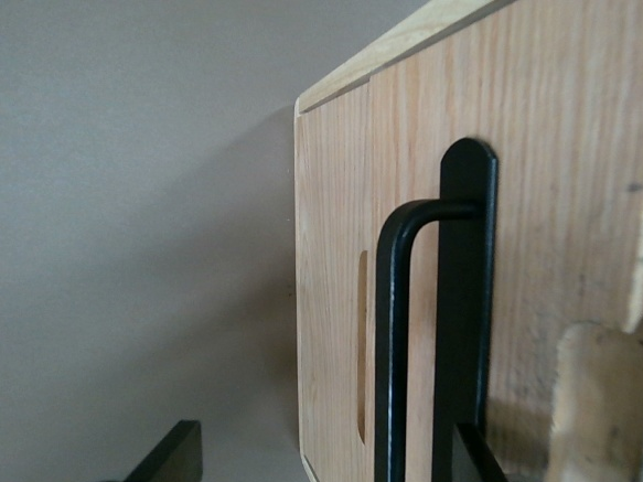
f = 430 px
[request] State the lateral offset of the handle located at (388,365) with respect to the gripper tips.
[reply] 2.3 cm right
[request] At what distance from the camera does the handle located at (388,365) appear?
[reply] 14.2 cm
